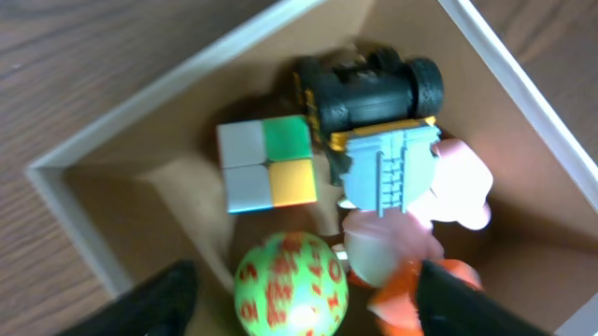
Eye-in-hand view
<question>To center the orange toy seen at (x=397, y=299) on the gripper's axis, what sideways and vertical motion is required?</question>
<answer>2 inches to the right and 2 inches down to line up with the orange toy seen at (x=397, y=299).</answer>
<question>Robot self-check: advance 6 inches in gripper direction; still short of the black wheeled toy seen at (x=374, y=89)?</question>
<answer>no</answer>
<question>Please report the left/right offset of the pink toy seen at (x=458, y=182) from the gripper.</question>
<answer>About 3 inches to the right, I think.</answer>
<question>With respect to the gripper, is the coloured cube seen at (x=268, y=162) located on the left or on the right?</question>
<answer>Pretty sure it's left.</answer>
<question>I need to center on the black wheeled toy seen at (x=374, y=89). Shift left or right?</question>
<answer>right</answer>
